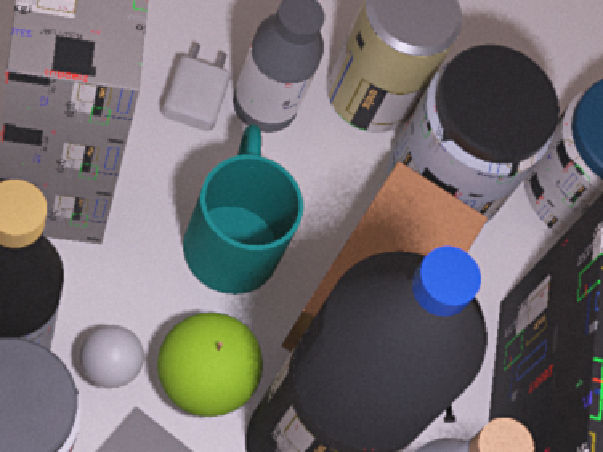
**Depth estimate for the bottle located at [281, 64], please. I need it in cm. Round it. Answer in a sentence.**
The camera is separated from the bottle located at [281, 64] by 101 centimetres.

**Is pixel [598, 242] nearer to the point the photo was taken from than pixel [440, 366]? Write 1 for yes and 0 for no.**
0

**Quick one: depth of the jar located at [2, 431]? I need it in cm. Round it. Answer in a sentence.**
The camera is separated from the jar located at [2, 431] by 83 centimetres.

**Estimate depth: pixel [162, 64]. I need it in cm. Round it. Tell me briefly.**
The distance between the lens and pixel [162, 64] is 110 centimetres.

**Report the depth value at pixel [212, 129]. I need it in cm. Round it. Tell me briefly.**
The photo places pixel [212, 129] at a depth of 108 centimetres.

